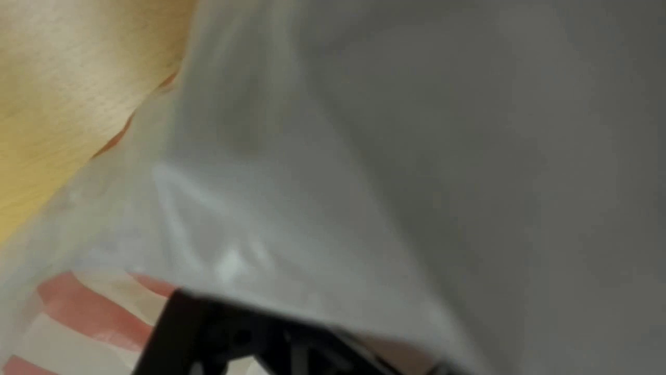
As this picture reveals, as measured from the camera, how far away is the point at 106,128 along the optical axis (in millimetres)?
252

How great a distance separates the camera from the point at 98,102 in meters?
0.241

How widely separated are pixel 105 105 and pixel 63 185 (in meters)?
0.084

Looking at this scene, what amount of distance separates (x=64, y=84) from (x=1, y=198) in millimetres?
130

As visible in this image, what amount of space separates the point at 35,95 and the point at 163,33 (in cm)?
9.8

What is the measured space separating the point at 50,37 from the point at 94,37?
0.025 meters

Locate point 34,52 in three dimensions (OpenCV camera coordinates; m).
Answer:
(-0.174, -0.079, 0.221)

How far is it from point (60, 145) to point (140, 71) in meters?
0.090

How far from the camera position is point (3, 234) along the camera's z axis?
31.7 centimetres

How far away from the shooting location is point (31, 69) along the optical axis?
22.7 cm

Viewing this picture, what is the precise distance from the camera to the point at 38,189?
28.7cm

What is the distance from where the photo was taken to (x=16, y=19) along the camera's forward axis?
209 mm

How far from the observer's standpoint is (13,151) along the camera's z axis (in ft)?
0.870

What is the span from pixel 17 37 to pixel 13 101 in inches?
1.83

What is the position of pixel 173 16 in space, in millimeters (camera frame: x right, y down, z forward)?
(-88, -94, 207)

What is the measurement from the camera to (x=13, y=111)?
245 millimetres

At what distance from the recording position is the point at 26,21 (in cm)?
21.0

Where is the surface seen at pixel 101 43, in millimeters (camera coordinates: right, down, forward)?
(-133, -83, 217)
